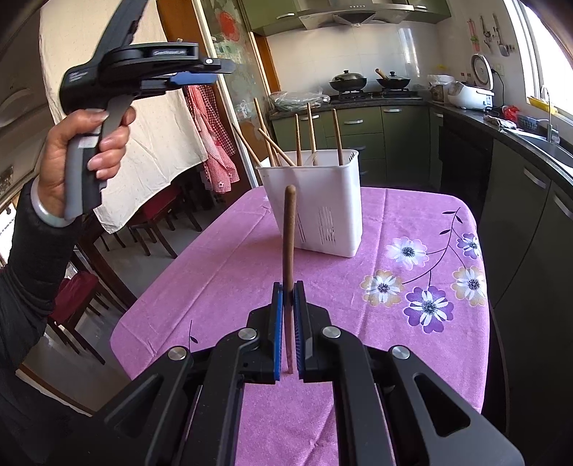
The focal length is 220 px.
In this picture, how far from the camera is the spot at (308, 347)? Roughly is fine.
=> 73 mm from the camera.
In this picture, how far from the camera is the spot at (422, 179)? Roughly is fine.
=> 1635 mm from the camera.
In this picture, how far from the camera is the spot at (311, 65)? Roughly is fine.
=> 1670 mm from the camera.
In this picture, how far from the camera is the spot at (225, 302)? Roughly is fine.
=> 332 mm from the camera.
In this picture, how far from the camera is the spot at (289, 94)? Roughly is fine.
=> 1569 mm from the camera.
In this picture, how far from the camera is the spot at (128, 355)? Roughly is fine.
=> 270 mm from the camera.
